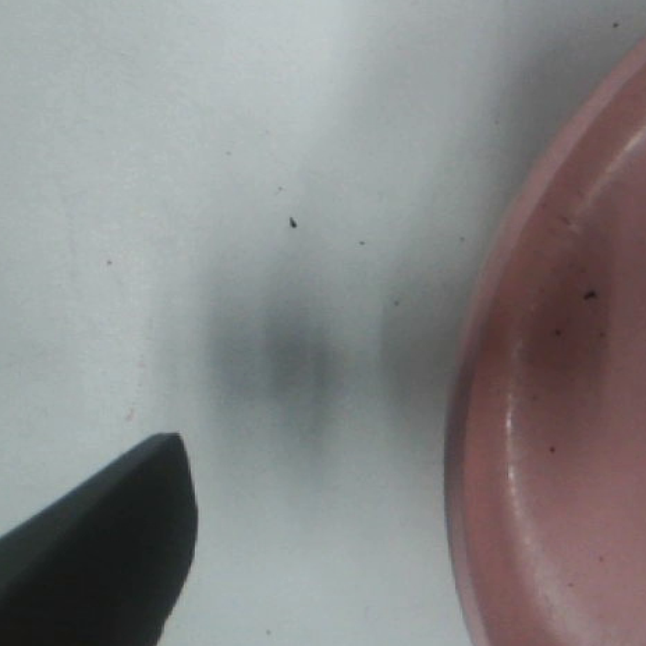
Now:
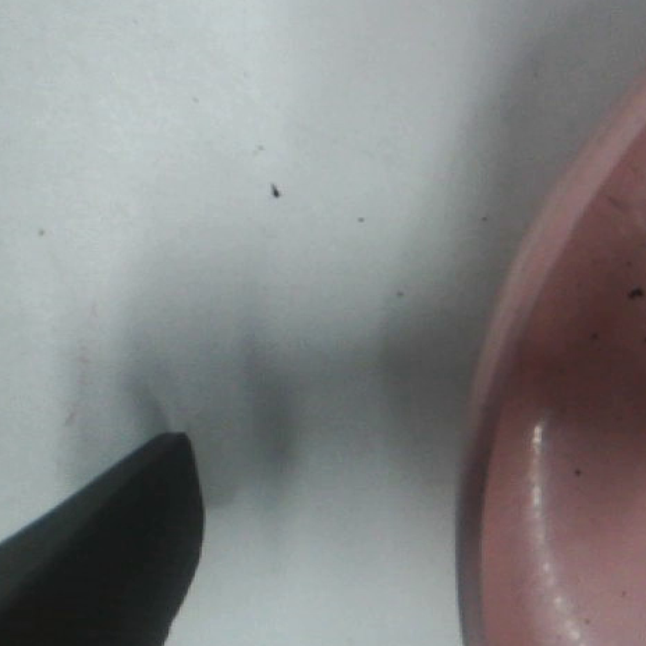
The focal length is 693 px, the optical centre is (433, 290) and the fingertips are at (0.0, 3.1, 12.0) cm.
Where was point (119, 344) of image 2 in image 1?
[170, 351]
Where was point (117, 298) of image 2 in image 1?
[169, 313]
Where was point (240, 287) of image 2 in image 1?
[266, 301]
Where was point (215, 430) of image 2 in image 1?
[248, 421]
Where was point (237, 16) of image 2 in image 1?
[261, 88]
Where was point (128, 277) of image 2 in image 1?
[177, 296]
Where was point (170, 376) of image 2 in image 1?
[211, 376]
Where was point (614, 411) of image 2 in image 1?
[580, 394]
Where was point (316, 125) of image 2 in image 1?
[324, 170]
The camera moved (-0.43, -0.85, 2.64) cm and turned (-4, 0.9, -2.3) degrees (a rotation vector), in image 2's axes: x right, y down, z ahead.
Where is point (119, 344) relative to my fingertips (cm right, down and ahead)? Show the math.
Same point in image 1: (170, 351)
Lens distortion: small
Without the rotation = (170, 351) rotated by (4, -0.9, 2.3) degrees = (157, 292)
Disparity in y = 292 − 344 = -52 px
Pixels from centre = 292 − 290 = 2 px
Depth = (focal length × move down − pixels from centre × move ahead) ÷ disparity = (693 × (-0.85) − 2 × 2.64) ÷ (-52) = (-589.05 − 5.28) ÷ (-52) = -594.33 ÷ (-52) = 11.4 cm
Right of the camera = (x − centre x) × depth ÷ focal length = (119 − 433) × 11.4 ÷ 693 = -5.2 cm
Down from the camera = (y − centre y) × depth ÷ focal length = (344 − 290) × 11.4 ÷ 693 = 0.9 cm
From the fingertips = (right, down, depth) − fingertips = (-5.2, 0.9, 11.4) − (0.0, 3.1, 12.0) = (-5.2, -2.2, -0.6) cm
Is that point where the fingertips would close? no
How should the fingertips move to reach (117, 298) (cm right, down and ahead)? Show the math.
Same point in image 1: (169, 313)
Lens distortion: small
Without the rotation = (169, 313) rotated by (4, -0.9, 2.3) degrees = (157, 254)
Disparity in y = 254 − 298 = -44 px
Pixels from centre = 254 − 290 = -36 px
Depth = (focal length × move down − pixels from centre × move ahead) ÷ disparity = (693 × (-0.85) − (-36) × 2.64) ÷ (-44) = (-589.05 − (-95.04)) ÷ (-44) = -494.01 ÷ (-44) = 11.2 cm
Right of the camera = (x − centre x) × depth ÷ focal length = (117 − 433) × 11.2 ÷ 693 = -5.1 cm
Down from the camera = (y − centre y) × depth ÷ focal length = (298 − 290) × 11.2 ÷ 693 = 0.1 cm
From the fingertips = (right, down, depth) − fingertips = (-5.1, 0.1, 11.2) − (0.0, 3.1, 12.0) = (-5.1, -3.0, -0.8) cm
Is that point where the fingertips would close? no
